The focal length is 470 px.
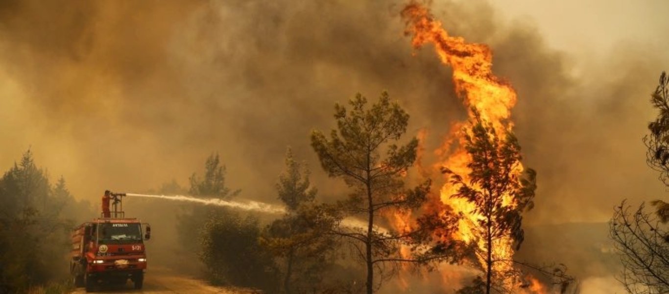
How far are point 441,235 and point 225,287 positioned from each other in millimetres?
18309

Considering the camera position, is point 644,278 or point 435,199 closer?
point 644,278

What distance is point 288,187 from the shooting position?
30531mm

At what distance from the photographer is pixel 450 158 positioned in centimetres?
3053

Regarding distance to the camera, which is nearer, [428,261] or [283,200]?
[428,261]

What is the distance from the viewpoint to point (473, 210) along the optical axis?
13.2m

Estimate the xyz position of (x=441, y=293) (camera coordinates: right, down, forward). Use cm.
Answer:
(770, 1061, 3434)

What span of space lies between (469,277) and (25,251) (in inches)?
1095

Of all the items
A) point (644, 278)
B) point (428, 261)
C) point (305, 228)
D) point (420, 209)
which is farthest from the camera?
point (420, 209)

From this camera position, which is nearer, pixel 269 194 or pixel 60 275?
pixel 60 275

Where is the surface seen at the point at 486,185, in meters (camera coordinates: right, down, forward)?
(4.17, 1.07, 13.05)

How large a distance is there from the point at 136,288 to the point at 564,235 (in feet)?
145

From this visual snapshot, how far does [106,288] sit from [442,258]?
17222mm

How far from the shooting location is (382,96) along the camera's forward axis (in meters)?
16.7

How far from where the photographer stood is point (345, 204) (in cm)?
1669

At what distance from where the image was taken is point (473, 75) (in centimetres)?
3097

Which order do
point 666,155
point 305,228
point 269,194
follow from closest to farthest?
1. point 666,155
2. point 305,228
3. point 269,194

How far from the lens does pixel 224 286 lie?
30000 mm

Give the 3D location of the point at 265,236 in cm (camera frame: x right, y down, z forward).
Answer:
(-367, 476, 2530)

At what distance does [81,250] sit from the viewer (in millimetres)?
23297

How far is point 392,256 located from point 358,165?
23.3m

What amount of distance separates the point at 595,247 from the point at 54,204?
6266 cm

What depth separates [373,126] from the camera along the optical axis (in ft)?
54.3
